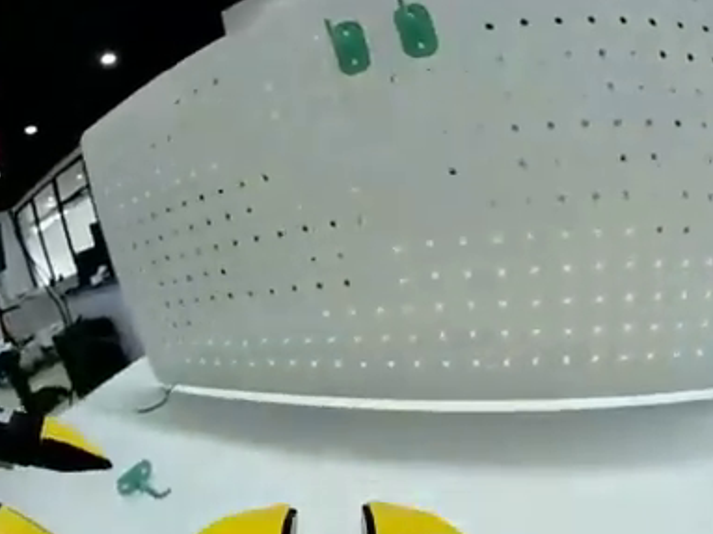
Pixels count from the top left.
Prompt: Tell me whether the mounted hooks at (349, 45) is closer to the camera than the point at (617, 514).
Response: No

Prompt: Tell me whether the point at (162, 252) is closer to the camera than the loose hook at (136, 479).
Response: No

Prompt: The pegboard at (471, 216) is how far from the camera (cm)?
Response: 27.8 cm

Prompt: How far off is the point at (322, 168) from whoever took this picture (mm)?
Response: 307 mm

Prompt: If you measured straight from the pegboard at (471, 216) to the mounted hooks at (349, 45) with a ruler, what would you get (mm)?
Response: 159 mm

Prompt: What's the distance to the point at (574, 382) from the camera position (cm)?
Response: 28.2 cm

